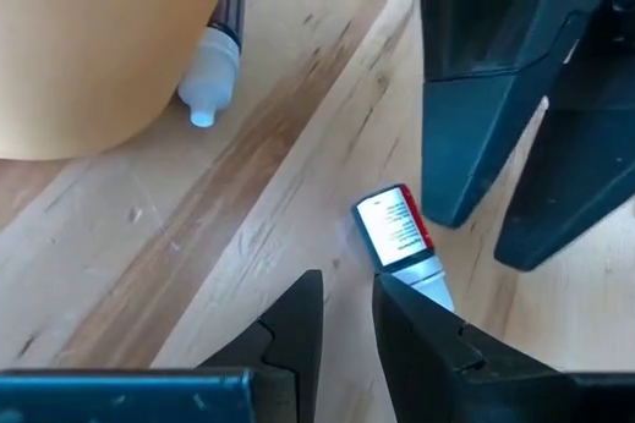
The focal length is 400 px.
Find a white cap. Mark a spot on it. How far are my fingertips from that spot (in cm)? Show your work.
Where the fingertips would meet: at (354, 292), depth ≈ 11.0 cm
White cap: at (206, 89), depth ≈ 10.6 cm
Ahead = object depth − fingertip depth = 10.6 − 11.0 = -0.4 cm
Right of the fingertips ≈ -4.0 cm
Down from the fingertips ≈ -5.5 cm
Total distance = √(ahead² + right² + down²) = √((-0.4)² + (-4.0)² + (-5.5)²) = 6.8 cm
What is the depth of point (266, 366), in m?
0.059
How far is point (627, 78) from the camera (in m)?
0.110
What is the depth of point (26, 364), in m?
0.081
